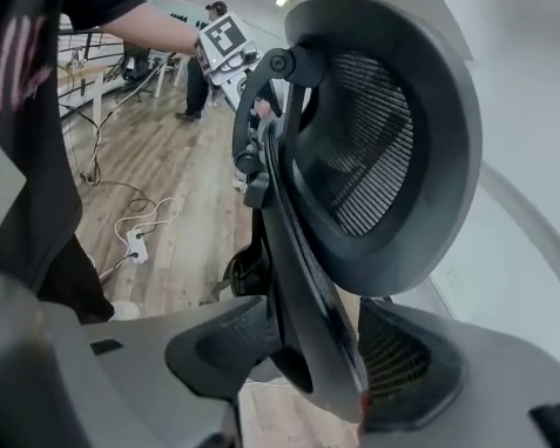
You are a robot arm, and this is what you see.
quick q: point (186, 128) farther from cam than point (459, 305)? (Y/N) Y
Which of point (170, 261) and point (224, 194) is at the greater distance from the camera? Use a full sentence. Between point (170, 261) and point (224, 194), the one lying at greater depth is point (224, 194).
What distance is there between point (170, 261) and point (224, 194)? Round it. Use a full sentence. Point (170, 261) and point (224, 194) sit about 1.1 m from each other.
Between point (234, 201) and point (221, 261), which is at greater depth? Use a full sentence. Out of point (234, 201) and point (221, 261), the one further from the camera is point (234, 201).
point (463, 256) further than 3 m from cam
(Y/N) N
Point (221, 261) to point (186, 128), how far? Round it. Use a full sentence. Between point (221, 261) and point (186, 128), the distance is 2.6 m.
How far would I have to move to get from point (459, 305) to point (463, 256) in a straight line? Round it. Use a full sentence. As the crow flies, point (459, 305) to point (463, 256) is 0.5 m.
